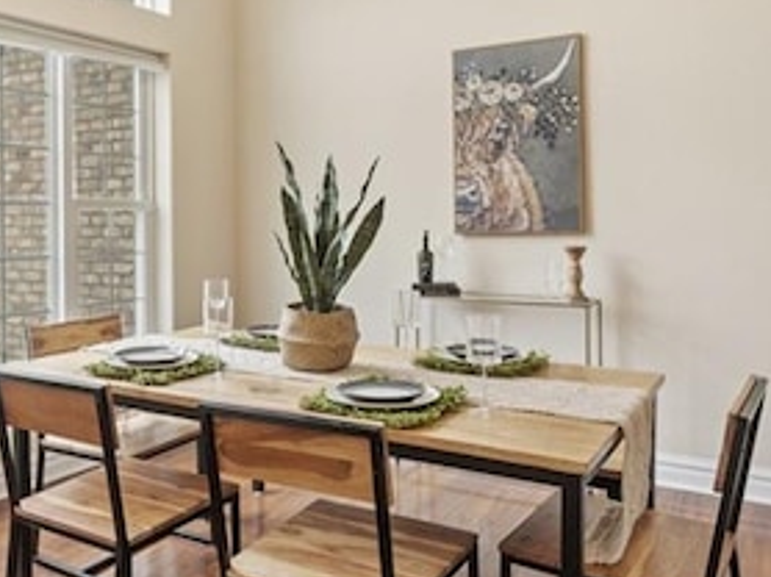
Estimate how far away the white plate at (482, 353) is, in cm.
248.2
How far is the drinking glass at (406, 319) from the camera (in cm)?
250.4
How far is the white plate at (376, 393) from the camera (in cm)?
201.0
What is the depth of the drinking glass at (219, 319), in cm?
281.8
